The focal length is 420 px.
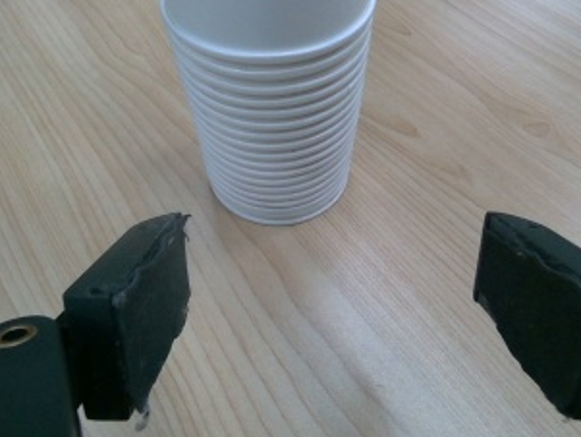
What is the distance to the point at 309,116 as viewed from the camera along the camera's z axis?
14.8 cm

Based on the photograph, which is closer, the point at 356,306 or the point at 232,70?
the point at 232,70

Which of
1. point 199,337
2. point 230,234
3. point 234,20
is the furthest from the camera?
point 230,234

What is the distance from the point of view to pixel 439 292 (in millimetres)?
181

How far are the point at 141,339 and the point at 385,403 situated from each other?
0.377 ft

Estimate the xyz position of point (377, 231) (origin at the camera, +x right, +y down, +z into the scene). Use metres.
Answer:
(0.041, 0.006, 0.198)

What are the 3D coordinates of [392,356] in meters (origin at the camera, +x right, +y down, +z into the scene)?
(0.041, 0.055, 0.167)

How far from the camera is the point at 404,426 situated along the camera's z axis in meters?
0.154

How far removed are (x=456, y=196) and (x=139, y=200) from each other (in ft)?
0.519

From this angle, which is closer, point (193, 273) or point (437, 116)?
point (193, 273)

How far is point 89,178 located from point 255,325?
0.389 ft

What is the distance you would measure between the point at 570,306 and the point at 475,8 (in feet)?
0.955

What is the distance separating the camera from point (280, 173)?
0.169 metres

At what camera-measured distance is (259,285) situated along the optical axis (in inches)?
7.27

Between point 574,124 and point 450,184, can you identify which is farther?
point 574,124

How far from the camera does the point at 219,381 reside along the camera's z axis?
6.43 inches

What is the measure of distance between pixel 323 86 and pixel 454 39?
18.5 cm

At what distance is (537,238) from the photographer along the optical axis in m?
0.082

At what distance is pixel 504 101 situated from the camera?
24.4 centimetres

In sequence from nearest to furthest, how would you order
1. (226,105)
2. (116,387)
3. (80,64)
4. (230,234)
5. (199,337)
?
(116,387)
(226,105)
(199,337)
(230,234)
(80,64)

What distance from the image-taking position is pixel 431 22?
28.6 centimetres

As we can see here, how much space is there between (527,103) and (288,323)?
19.2cm

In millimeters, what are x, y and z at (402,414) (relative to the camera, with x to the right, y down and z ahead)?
(42, 73, 156)
